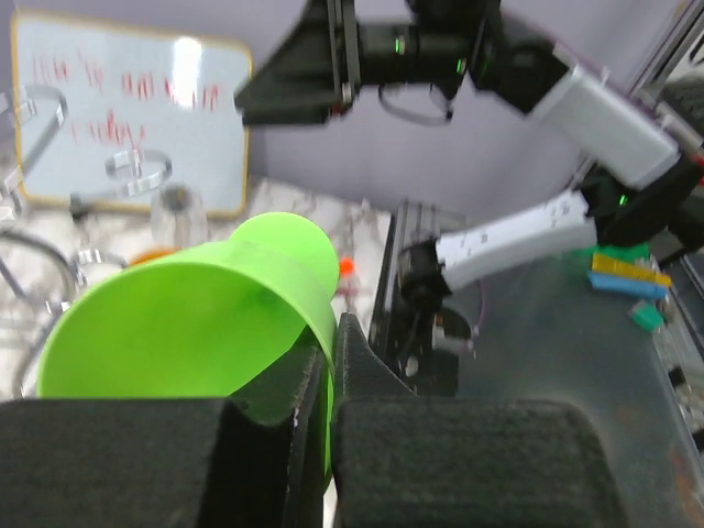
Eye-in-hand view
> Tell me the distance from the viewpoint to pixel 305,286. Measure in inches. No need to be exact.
5 inches
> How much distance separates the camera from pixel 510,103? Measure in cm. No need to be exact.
40 centimeters
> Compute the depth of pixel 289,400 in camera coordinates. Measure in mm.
77 millimeters
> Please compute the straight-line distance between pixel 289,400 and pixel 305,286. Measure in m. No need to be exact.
0.06 meters
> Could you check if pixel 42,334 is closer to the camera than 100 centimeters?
Yes
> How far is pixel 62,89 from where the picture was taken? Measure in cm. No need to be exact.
66 centimeters
